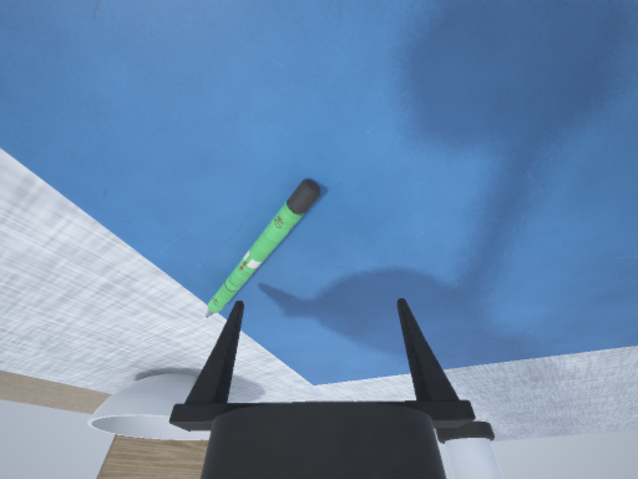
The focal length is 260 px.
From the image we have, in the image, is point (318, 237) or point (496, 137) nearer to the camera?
point (496, 137)

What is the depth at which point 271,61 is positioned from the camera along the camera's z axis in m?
0.07

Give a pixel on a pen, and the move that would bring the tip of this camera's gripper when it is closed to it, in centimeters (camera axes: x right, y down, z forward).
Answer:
(267, 242), offset (-2.3, -3.0, -2.2)

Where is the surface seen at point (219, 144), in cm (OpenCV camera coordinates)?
(-3.3, -3.2, 8.8)

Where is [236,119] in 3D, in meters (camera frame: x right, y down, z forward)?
(-0.026, -0.038, 0.082)

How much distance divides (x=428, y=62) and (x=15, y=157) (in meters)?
0.14

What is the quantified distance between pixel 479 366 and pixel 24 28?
332mm

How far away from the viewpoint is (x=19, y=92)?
3.00 inches

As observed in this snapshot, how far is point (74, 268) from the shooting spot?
0.446ft

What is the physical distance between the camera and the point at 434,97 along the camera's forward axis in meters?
0.08

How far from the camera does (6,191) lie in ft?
0.33

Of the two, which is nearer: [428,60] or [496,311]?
[428,60]

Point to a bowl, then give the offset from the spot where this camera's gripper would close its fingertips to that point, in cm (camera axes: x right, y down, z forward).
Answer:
(147,402), offset (-13.5, 9.6, 7.3)

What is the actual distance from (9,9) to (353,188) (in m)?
0.10

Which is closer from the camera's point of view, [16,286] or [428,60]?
[428,60]

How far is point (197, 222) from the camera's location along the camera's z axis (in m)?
0.11

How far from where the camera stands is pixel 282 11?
0.210 feet

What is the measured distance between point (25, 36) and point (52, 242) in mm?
91

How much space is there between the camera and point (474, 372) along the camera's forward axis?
0.26m
